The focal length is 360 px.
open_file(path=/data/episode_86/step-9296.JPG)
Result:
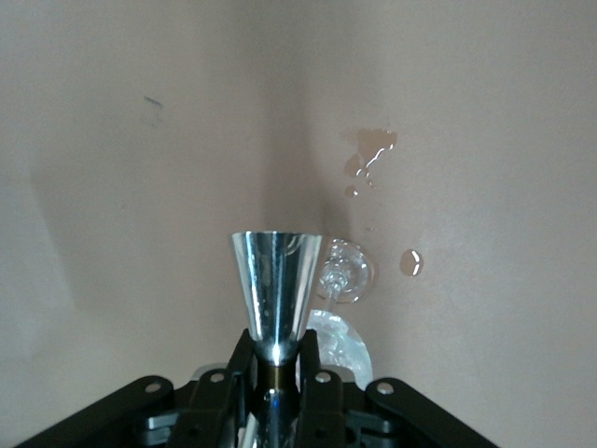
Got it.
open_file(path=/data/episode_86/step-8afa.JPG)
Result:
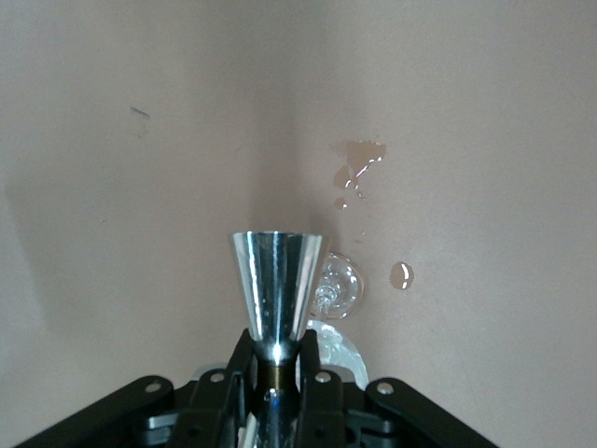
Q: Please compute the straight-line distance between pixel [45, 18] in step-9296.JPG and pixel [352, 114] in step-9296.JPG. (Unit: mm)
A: approximately 294 mm
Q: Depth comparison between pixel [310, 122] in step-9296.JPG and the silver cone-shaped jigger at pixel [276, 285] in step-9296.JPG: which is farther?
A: pixel [310, 122] in step-9296.JPG
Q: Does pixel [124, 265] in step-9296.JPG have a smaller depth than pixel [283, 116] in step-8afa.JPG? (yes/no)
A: no
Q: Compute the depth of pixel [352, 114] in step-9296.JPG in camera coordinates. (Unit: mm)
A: approximately 301 mm
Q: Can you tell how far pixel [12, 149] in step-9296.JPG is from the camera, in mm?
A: approximately 387 mm
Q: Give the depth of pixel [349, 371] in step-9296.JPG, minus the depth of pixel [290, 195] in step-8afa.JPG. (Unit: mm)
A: -203 mm
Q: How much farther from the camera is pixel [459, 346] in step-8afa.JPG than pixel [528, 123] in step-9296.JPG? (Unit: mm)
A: 67 mm
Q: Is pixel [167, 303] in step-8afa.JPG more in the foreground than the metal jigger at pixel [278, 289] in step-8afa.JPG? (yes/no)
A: no
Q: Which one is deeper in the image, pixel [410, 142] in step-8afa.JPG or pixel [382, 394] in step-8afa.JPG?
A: pixel [410, 142] in step-8afa.JPG
